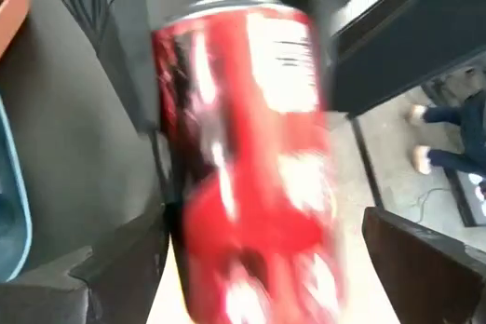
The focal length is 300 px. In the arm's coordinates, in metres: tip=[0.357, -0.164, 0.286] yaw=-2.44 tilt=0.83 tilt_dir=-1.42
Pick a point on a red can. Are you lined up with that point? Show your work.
Red can: at (243, 140)
Spot straight below the gripper: (266, 220)
Gap right in the picture ~ -0.022 m
Gap up in the picture ~ 0.019 m
Picture right, in the arm's axes = (cos(yaw), sin(yaw)) = (cos(-2.44), sin(-2.44)) = (-0.764, -0.645)
Picture up, in the arm's axes = (-sin(yaw), cos(yaw)) = (0.645, -0.764)
Move = gap right * picture right + gap up * picture up = -0.022 * (-0.764, -0.645) + 0.019 * (0.645, -0.764) = (0.029, 0.000) m
New position = tip + move = (0.357, -0.164) + (0.029, 0.000) = (0.386, -0.164) m
Length of the move = sqrt(0.029**2 + 0.000**2) = 0.029 m
Lined up (within 0.02 m)? 0.029 >= 0.02, so no
